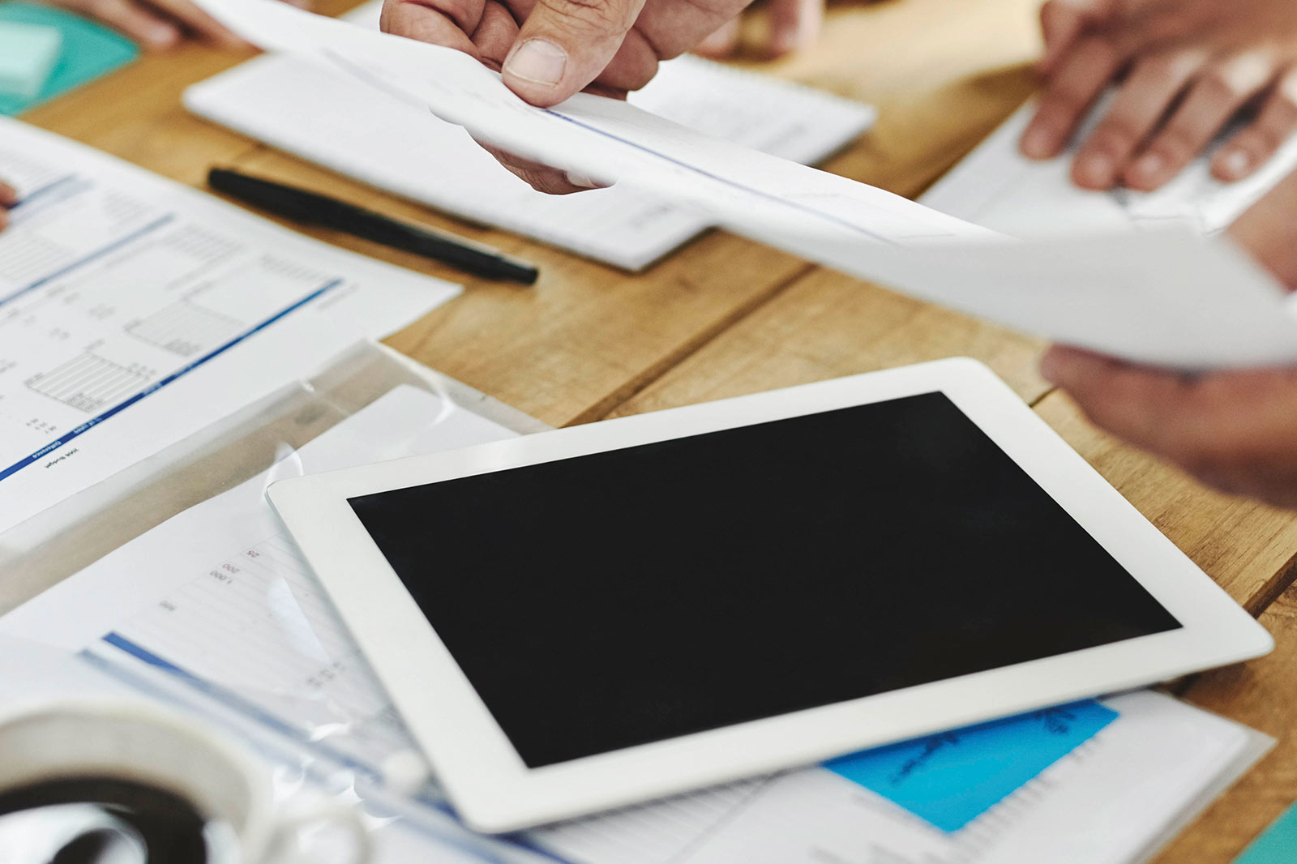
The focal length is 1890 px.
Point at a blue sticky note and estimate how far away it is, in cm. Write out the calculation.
Position in the image: (972, 762)
Endpoints: (829, 769), (1115, 717)
Span in the image = sqrt((1115 - 829)^2 + (769 - 717)^2) = 291 px
Actual span ≈ 7.6 cm
Distance = focal length * actual span / span in the image = 1890 * 7.6 / 291 = 49.4 cm
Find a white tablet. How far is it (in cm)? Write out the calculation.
Position in the image: (743, 585)
Endpoints: (339, 609), (1187, 562)
Span in the image = sqrt((1187 - 339)^2 + (609 - 562)^2) = 849 px
Actual span ≈ 23.8 cm
Distance = focal length * actual span / span in the image = 1890 * 23.8 / 849 = 53.0 cm
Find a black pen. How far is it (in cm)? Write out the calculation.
Position in the image: (371, 226)
Endpoints: (207, 174), (537, 275)
Span in the image = sqrt((537 - 207)^2 + (275 - 174)^2) = 345 px
Actual span ≈ 13.4 cm
Distance = focal length * actual span / span in the image = 1890 * 13.4 / 345 = 73.4 cm
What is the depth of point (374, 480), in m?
0.562
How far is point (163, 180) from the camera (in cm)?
77.8
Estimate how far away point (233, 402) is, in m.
0.629
